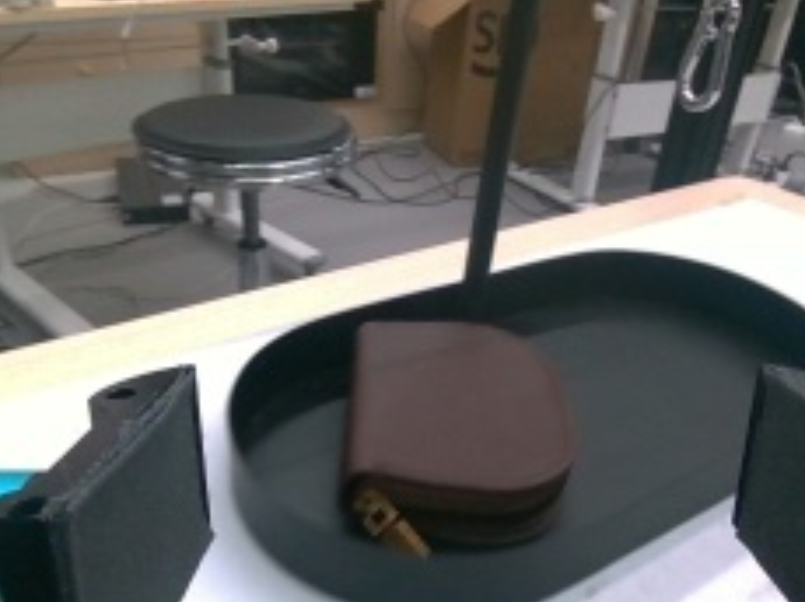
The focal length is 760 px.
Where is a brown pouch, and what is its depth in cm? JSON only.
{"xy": [460, 446], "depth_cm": 27.6}
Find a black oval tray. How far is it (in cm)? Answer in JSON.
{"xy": [656, 327], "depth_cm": 41.7}
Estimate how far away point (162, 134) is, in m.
1.03
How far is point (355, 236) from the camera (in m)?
2.11
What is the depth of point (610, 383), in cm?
36.7
